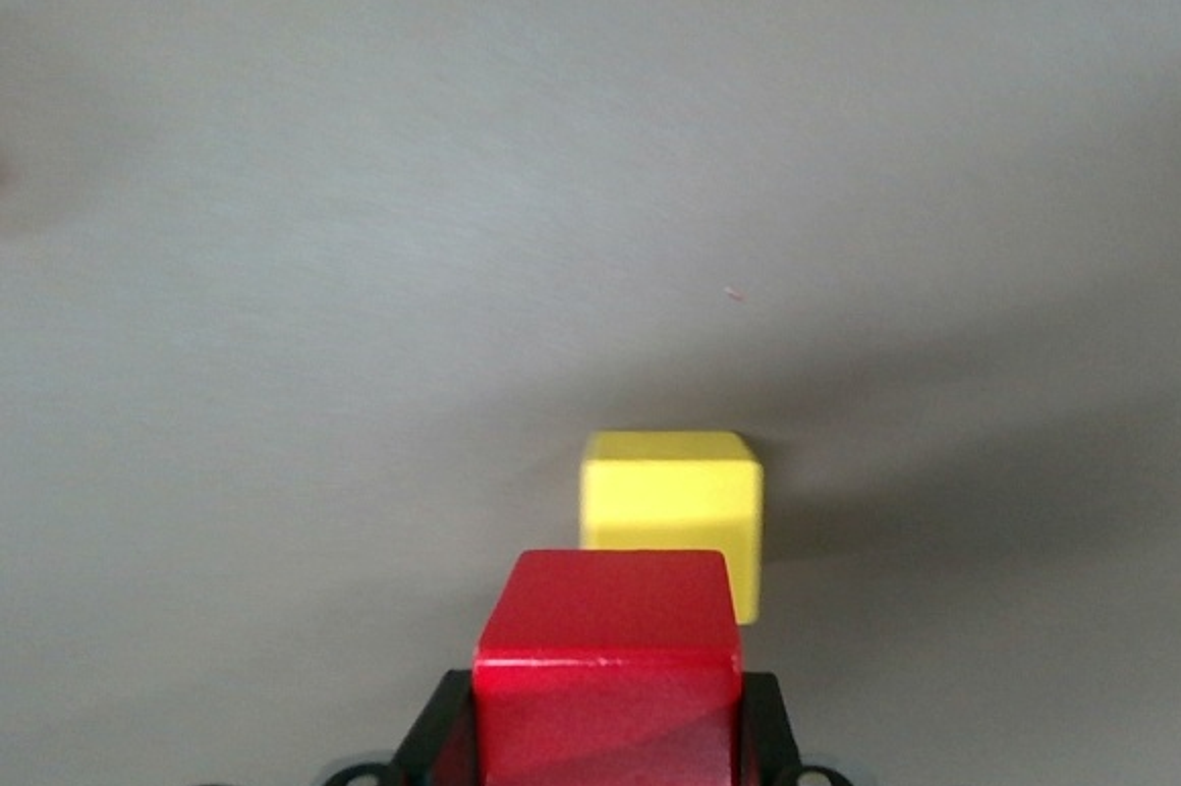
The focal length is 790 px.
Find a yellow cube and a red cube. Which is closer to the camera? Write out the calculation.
Yellow cube: at (672, 514), depth ≈ 22.6 cm
Red cube: at (607, 715), depth ≈ 14.4 cm
Comparison: 14.4 < 22.6
Answer: red cube
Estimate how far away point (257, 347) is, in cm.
25.8
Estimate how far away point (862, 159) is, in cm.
25.7
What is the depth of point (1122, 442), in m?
0.278
